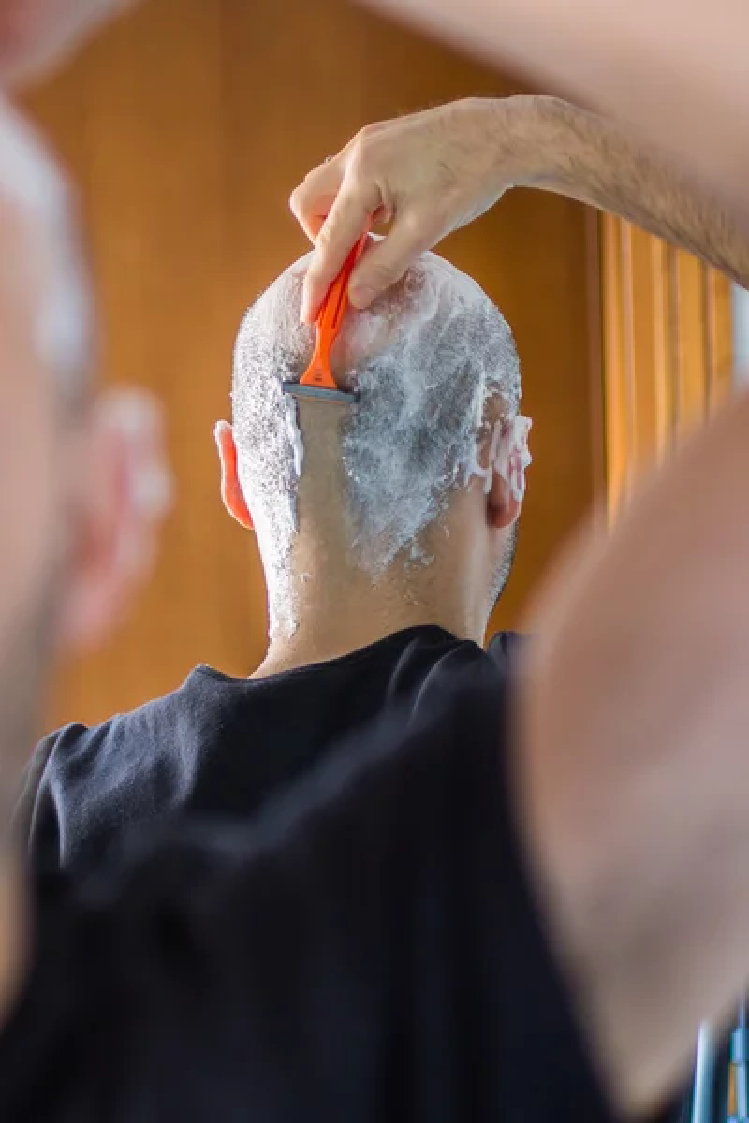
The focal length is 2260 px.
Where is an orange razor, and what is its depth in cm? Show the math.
Location: (326, 339)
Edge pixels: (313, 397), (367, 229)
Size in the image = √((367 − 313)² + (397 − 229)²) = 176 px
Real size ≈ 9.5 cm
Distance from the camera = focal length × real size ÷ size in the image = 2260 × 9.5 ÷ 176 = 122.0 cm
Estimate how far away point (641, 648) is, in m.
0.705
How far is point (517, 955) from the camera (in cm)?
69.8
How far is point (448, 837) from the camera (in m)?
0.707
